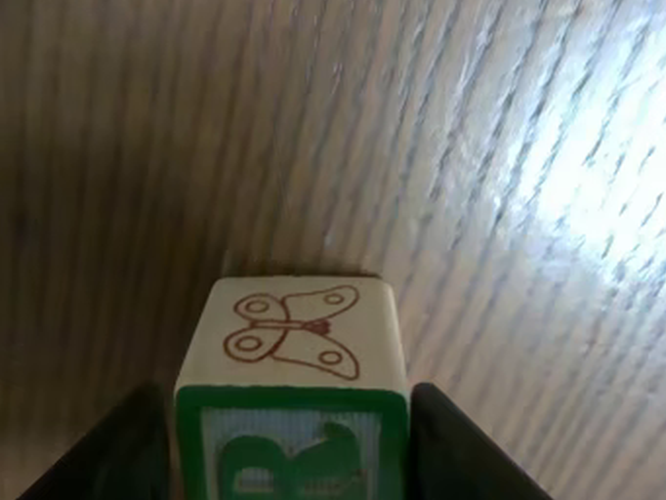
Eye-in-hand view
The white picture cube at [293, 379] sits two centimetres from the gripper's fingertips.
